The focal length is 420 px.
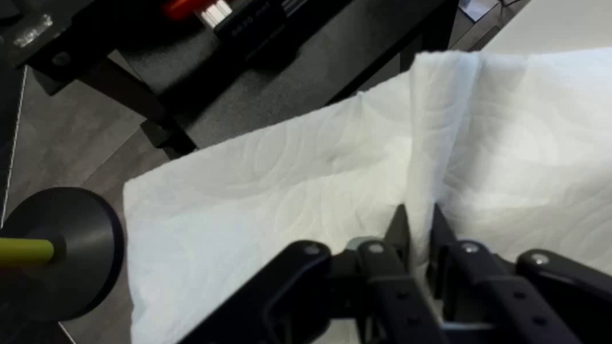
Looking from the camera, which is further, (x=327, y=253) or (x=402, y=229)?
(x=402, y=229)

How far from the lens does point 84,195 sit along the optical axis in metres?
1.17

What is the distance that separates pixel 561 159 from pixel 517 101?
28 millimetres

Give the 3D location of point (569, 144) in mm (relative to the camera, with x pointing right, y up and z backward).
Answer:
(101, 11, -157)

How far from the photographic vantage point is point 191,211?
0.595ft

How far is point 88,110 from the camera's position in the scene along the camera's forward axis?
1297 mm

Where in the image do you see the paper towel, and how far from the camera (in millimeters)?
[307, 194], 174 millimeters

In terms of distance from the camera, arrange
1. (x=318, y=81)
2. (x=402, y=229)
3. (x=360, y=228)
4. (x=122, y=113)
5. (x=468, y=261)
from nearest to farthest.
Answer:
(x=468, y=261) → (x=402, y=229) → (x=360, y=228) → (x=318, y=81) → (x=122, y=113)

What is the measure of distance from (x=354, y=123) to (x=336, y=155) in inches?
0.59

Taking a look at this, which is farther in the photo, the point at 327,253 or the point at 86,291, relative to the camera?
the point at 86,291

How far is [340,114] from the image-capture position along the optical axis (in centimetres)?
17.1

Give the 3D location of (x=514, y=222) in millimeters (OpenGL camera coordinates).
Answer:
(79, -19, -154)

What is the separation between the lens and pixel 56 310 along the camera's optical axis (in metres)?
1.12

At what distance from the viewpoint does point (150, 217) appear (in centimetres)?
18.4

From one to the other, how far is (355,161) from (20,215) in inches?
51.14

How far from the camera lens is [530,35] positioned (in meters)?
0.18

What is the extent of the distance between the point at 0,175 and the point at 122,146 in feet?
1.30

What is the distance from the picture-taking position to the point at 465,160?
0.16 m
